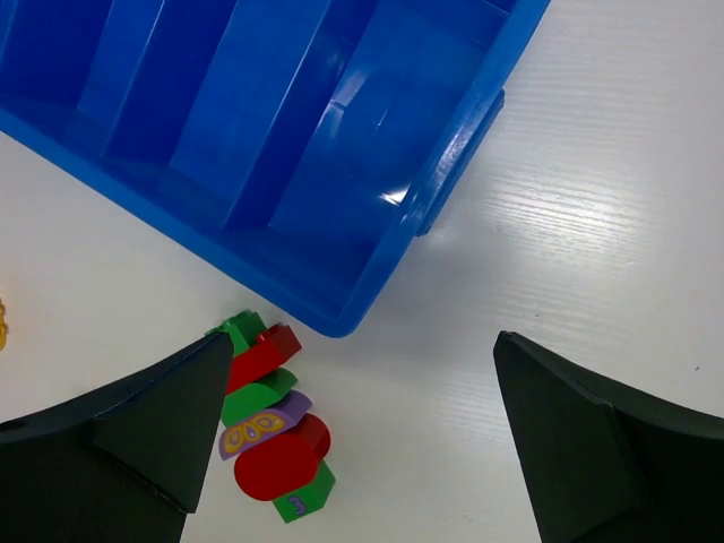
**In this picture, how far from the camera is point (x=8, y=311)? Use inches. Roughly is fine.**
14in

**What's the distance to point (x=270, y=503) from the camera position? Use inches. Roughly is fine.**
13in

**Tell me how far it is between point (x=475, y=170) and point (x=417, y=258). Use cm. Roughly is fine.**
6cm

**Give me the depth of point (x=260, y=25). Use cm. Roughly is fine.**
27cm

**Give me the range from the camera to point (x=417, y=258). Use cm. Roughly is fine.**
28cm

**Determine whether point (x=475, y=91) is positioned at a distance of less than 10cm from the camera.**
no

